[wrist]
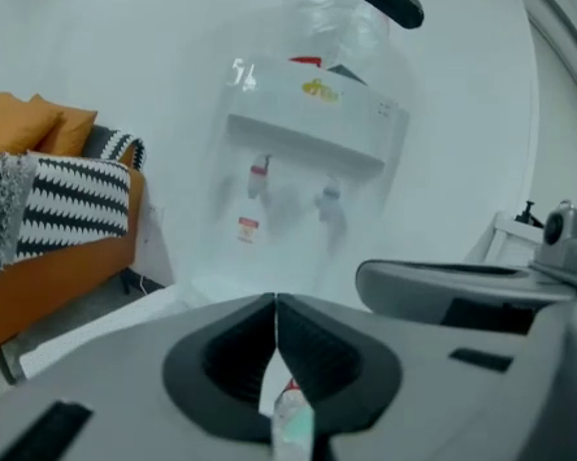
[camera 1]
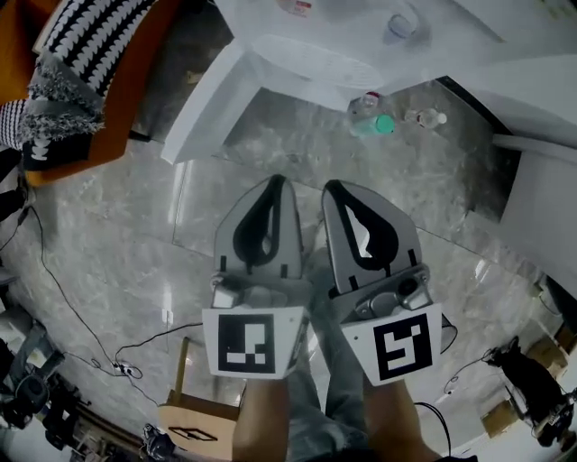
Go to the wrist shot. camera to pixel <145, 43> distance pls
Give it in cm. 44.2 cm
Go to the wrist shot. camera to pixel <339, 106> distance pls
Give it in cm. 24.2 cm
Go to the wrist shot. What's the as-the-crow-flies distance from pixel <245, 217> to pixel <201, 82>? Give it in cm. 53.6 cm
